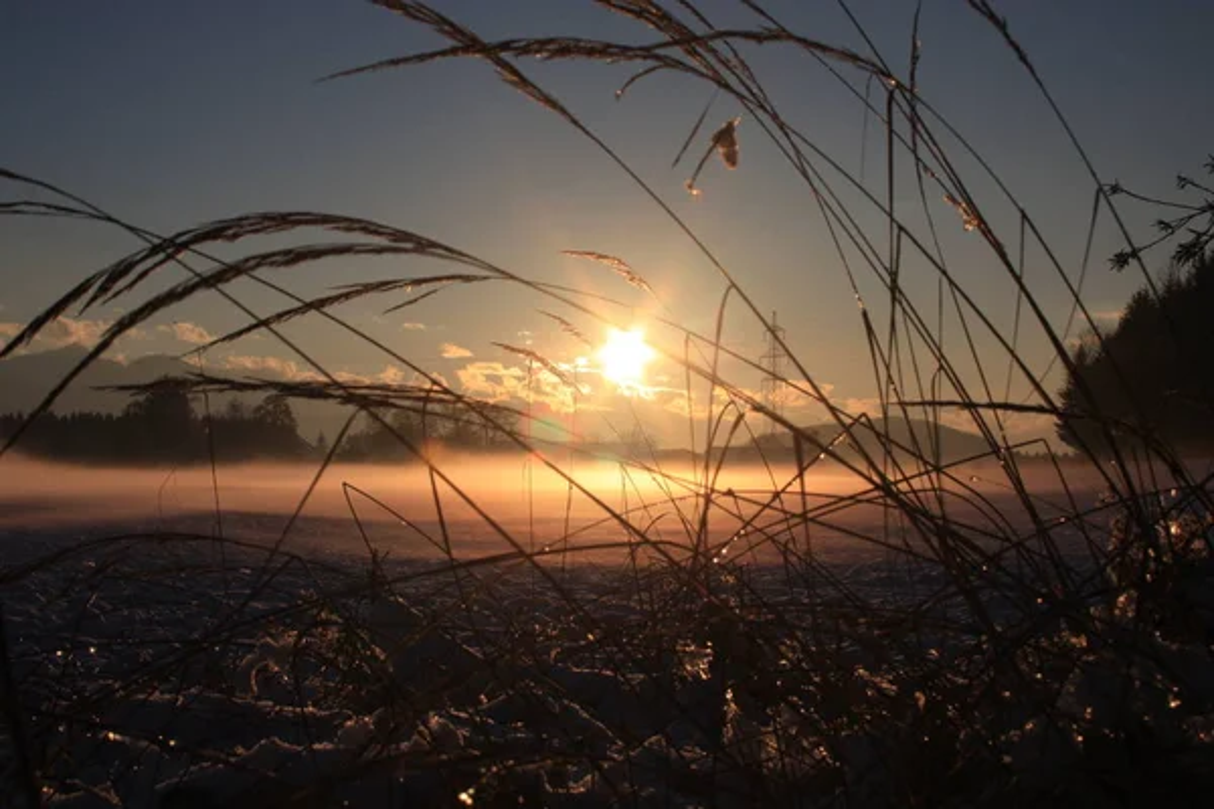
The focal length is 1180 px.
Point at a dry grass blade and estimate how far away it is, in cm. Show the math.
Pixel: (614, 265)
Opposite edges: (561, 251), (652, 290)
Size in the image = sqrt((652 - 561)^2 + (290 - 251)^2) = 99 px
Actual size ≈ 9.0 cm
Distance from the camera = focal length * actual size / size in the image = 1180 * 9.0 / 99 = 107.3 cm
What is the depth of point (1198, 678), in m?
0.640
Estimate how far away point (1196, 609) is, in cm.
71.5
